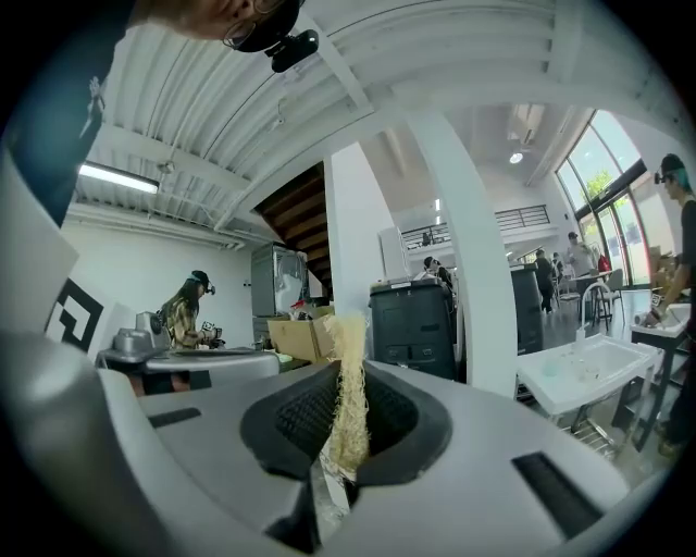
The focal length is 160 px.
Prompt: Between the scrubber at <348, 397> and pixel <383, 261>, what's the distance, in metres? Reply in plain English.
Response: Roughly 2.23 meters in a straight line.

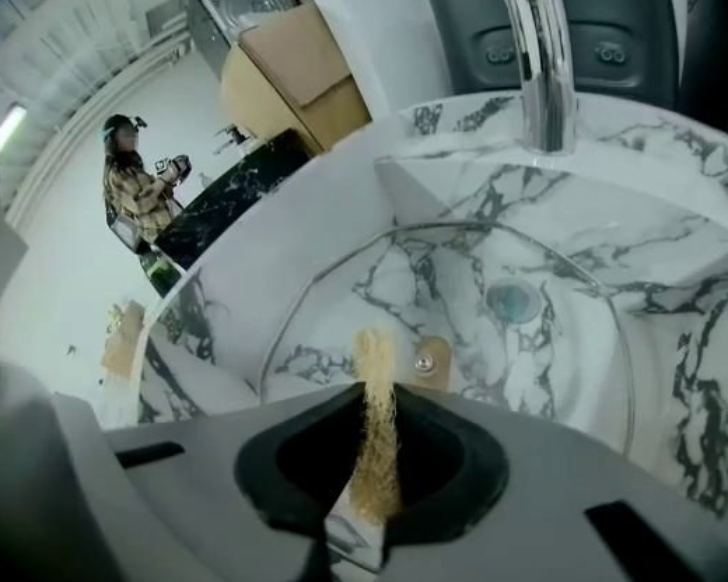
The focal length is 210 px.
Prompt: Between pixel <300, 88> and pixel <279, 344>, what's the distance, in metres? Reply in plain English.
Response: Roughly 0.59 meters in a straight line.

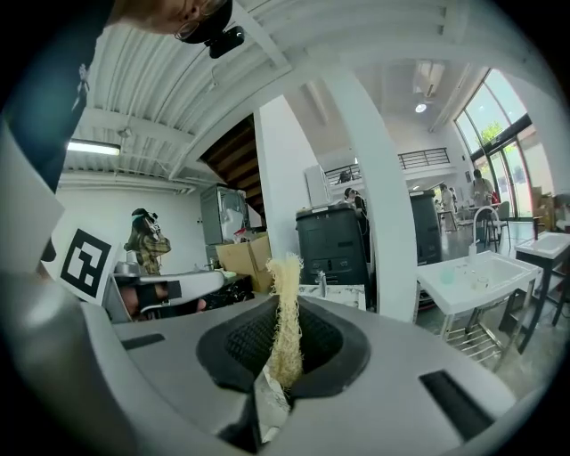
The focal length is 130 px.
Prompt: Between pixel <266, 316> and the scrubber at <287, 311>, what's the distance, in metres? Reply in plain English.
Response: Roughly 0.02 meters in a straight line.

